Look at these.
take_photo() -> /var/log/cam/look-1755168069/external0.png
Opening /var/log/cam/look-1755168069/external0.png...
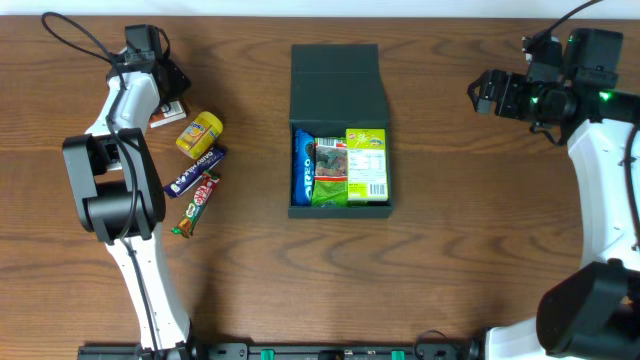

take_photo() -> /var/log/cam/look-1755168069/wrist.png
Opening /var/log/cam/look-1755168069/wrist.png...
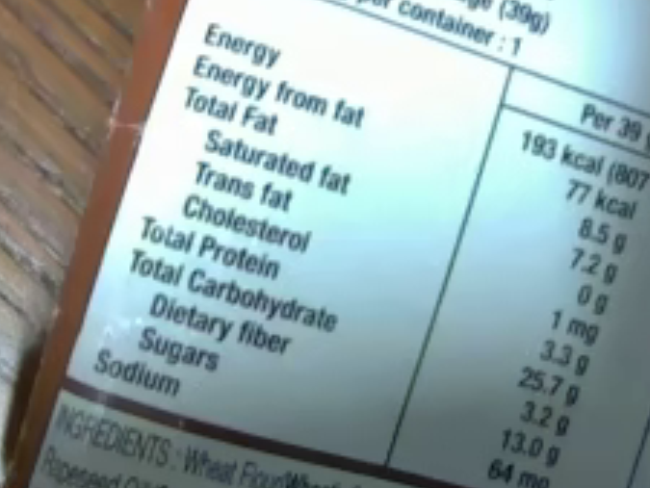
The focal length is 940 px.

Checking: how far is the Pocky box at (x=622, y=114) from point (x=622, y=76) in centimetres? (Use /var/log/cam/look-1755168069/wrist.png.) 0.3
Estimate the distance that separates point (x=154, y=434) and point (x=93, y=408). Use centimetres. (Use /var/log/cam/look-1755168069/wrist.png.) 0.6
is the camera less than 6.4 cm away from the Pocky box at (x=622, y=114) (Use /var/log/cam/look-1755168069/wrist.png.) Nope.
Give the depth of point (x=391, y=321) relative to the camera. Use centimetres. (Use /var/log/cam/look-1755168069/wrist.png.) 8.5
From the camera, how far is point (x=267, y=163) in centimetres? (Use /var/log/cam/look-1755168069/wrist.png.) 8.4
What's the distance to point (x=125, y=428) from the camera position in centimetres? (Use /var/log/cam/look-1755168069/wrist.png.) 8.6
